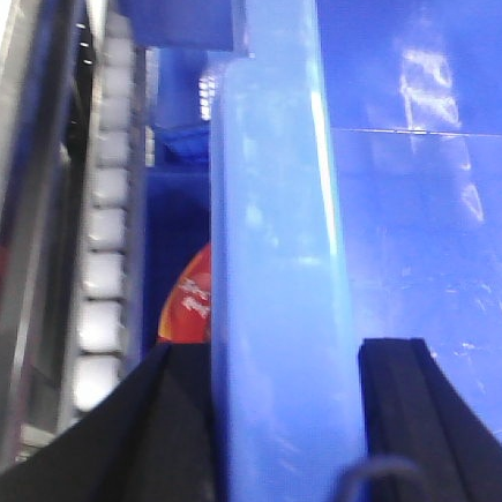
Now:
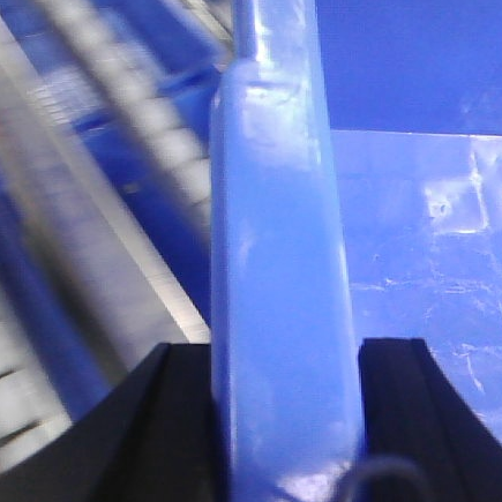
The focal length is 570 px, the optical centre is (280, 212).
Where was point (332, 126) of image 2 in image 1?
[332, 125]
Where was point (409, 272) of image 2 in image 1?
[409, 272]
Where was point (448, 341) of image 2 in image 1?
[448, 340]
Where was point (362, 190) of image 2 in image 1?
[362, 189]
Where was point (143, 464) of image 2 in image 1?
on the gripper
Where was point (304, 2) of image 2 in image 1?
out of view
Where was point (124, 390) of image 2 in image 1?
on the gripper
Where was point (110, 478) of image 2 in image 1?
on the gripper
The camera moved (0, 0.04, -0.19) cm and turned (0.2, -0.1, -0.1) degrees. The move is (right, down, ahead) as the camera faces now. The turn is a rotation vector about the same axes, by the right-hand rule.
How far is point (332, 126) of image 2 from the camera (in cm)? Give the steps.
In image 1: (332, 125)
Lens distortion: small
With the camera's turn undone = (332, 125) rotated by (-0.2, 0.1, 0.1) degrees = (333, 127)
Disparity in x = 333 - 332 = 1 px, too small to triangulate
Estimated depth: about 32.5 cm
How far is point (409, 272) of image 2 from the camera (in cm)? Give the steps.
In image 1: (409, 272)
Lens distortion: small
With the camera's turn undone = (409, 272) rotated by (-0.2, 0.1, 0.1) degrees = (410, 274)
Disparity in y = 274 - 272 = 2 px, too small to triangulate
Estimated depth: about 29.6 cm
